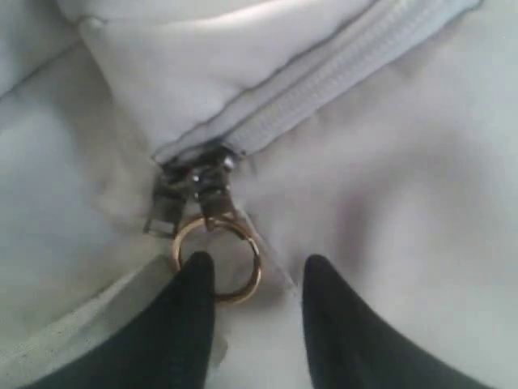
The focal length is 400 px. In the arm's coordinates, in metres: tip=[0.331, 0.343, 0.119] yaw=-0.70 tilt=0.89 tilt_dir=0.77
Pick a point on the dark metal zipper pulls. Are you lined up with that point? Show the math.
Dark metal zipper pulls: pixel (190, 190)
Going straight down, the gripper lands at: (248, 297)
Gap right in the image ~ -0.022 m
Gap up in the image ~ 0.031 m
Image right, in the arm's axes = (cos(yaw), sin(yaw)) = (cos(-0.70), sin(-0.70)) = (0.765, -0.644)
Image up, in the arm's axes = (-sin(yaw), cos(yaw)) = (0.644, 0.765)
Move = gap right * image right + gap up * image up = -0.022 * (0.765, -0.644) + 0.031 * (0.644, 0.765) = (0.003, 0.038) m
Goal = tip + move = (0.331, 0.343) + (0.003, 0.038) = (0.334, 0.381) m
Distance to move = sqrt(0.003**2 + 0.038**2) = 0.038 m
Lined up (within 0.02 m)? 0.038 >= 0.02, so no
